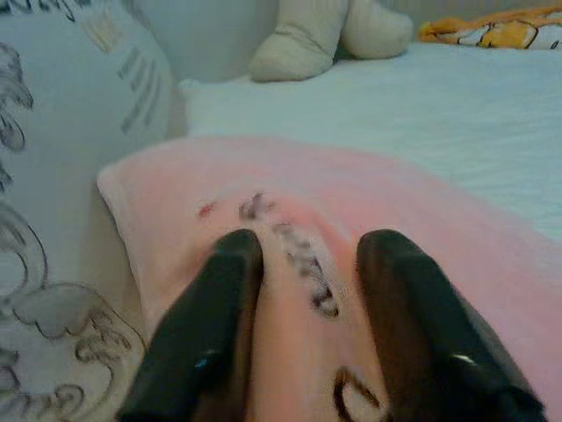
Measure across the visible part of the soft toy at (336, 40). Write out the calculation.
True size ≈ 40.9 cm
Edges: (265, 40), (408, 40)
Size in pixels = 408 - 265 = 143 px
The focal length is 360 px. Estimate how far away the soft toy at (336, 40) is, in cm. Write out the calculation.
Depth = focal length * true size / size in pixels = 360 * 40.9 / 143 = 103.0 cm
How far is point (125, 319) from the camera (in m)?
0.220
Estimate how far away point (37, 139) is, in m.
0.242
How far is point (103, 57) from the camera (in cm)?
44.1
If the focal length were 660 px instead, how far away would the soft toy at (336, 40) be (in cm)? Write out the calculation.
Depth = focal length * true size / size in pixels = 660 * 40.9 / 143 = 188.8 cm
